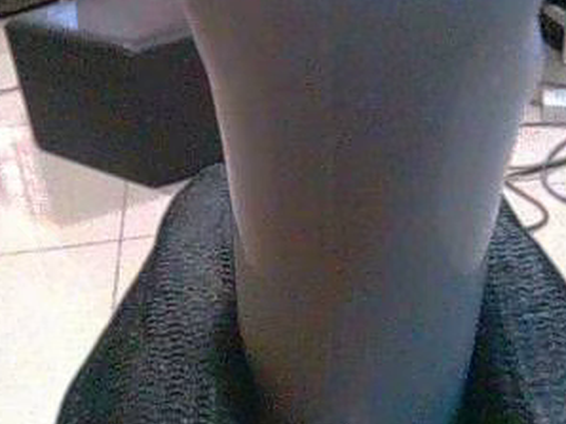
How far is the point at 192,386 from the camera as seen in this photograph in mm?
58

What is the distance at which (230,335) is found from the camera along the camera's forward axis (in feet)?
0.205

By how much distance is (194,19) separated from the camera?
2.15 inches

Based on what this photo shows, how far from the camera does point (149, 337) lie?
6.1 centimetres

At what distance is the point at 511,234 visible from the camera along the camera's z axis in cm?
7.3

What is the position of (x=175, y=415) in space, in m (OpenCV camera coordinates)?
(-0.008, 0.014, 0.056)

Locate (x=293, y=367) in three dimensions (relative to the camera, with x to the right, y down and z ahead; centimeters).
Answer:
(0.1, 1.2, 6.0)

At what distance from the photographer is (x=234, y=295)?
6.5 cm

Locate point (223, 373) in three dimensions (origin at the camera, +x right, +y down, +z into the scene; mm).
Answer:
(-5, 12, 60)

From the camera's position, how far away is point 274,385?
0.062 m

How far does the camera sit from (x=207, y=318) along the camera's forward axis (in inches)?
2.45

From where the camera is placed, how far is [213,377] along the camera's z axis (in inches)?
2.33
